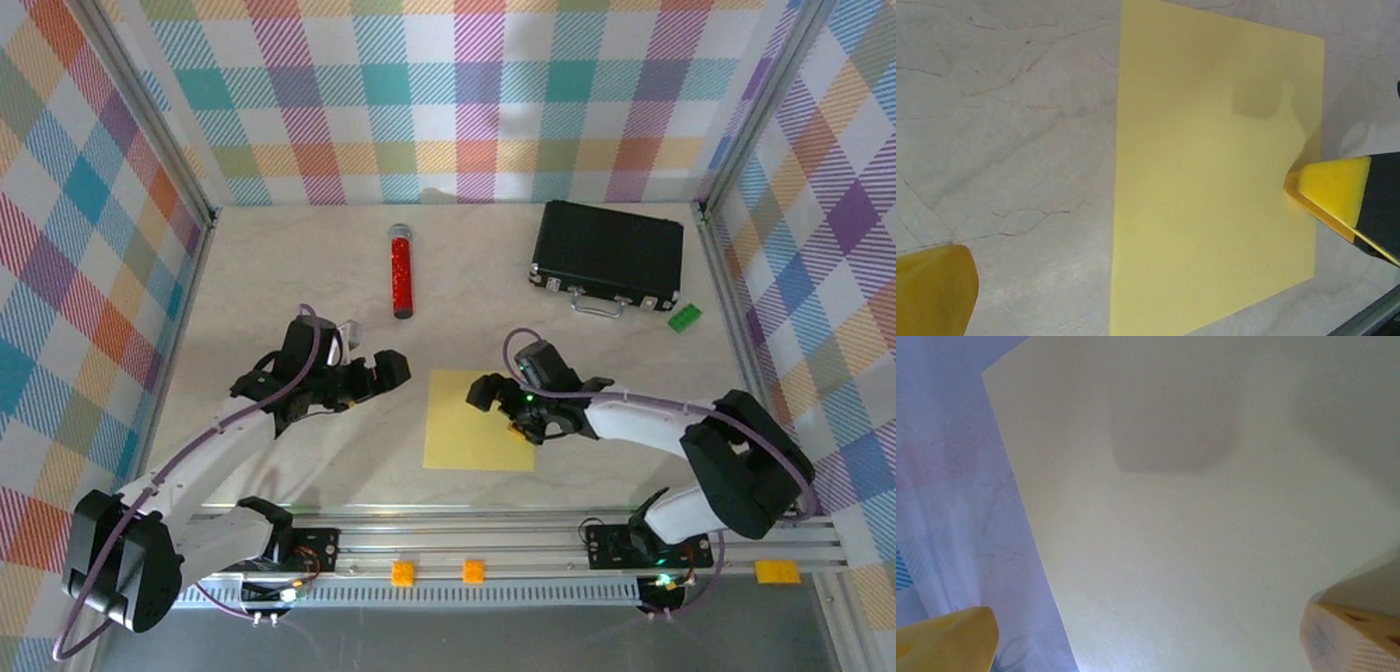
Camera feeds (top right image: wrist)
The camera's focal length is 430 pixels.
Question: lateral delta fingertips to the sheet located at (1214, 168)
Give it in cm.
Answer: right 1.8

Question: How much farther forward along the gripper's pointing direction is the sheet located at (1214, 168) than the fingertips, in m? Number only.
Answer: 0.158

